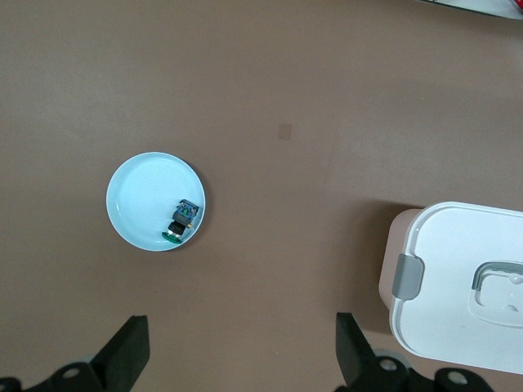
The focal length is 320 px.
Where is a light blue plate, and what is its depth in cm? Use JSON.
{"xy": [145, 189], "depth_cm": 60.2}
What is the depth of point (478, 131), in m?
0.592
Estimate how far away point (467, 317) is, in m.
0.456
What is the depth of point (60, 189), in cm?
60.4
